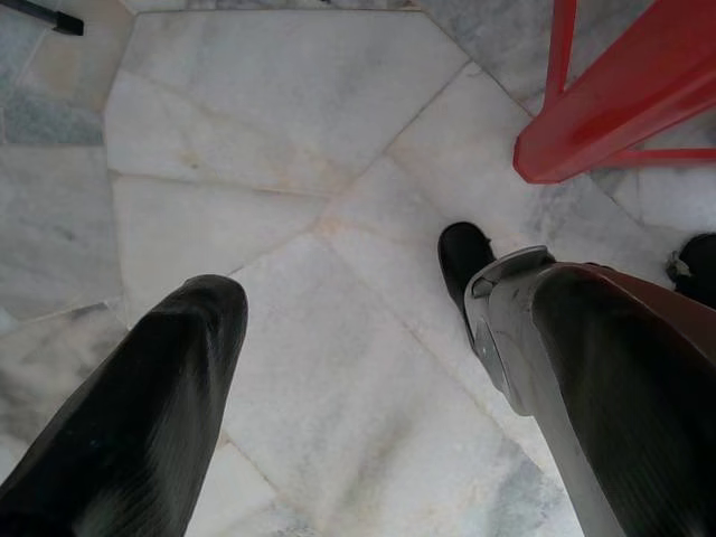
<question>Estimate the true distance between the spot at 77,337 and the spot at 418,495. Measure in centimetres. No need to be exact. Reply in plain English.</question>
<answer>From the spot at 77,337 to the spot at 418,495 it is 58 centimeters.</answer>
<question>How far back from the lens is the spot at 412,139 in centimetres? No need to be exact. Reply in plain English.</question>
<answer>The camera depth at the spot at 412,139 is 63 centimeters.</answer>
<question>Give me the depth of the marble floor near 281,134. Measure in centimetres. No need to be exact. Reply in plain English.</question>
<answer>In this image, the depth of the marble floor near 281,134 is roughly 65 centimeters.</answer>
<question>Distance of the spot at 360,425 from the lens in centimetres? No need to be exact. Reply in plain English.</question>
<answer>The z-distance from the camera to the spot at 360,425 is 66 centimeters.</answer>
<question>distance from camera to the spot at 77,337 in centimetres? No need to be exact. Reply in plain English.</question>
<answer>The camera sees the spot at 77,337 at a depth of 72 centimeters.</answer>
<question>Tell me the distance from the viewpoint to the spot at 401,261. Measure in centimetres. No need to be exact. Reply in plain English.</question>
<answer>The spot at 401,261 sits 64 centimeters from the camera.</answer>
